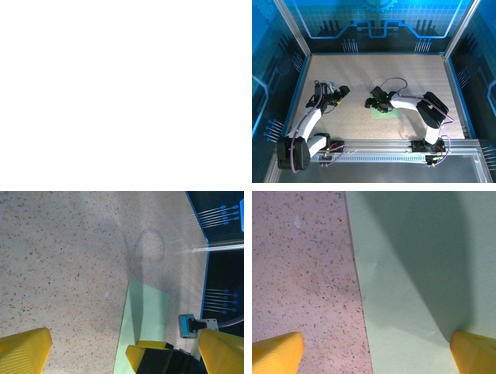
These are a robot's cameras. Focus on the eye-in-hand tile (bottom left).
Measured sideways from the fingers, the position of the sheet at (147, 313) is 5.4 cm right.
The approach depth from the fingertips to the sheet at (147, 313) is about 21.2 cm.
